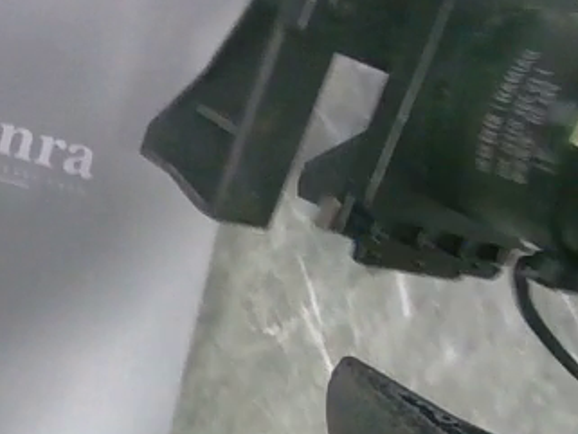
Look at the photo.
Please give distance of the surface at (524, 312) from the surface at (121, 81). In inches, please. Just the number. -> 8.1
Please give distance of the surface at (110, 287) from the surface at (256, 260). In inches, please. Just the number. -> 2.6
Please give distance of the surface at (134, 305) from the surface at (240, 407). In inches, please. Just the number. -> 2.5
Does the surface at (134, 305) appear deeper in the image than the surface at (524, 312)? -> nope
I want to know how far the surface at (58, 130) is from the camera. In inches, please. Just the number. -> 12.5
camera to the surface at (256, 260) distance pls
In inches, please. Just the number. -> 13.4
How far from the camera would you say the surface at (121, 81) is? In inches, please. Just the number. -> 13.1
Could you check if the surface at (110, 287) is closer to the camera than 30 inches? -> yep
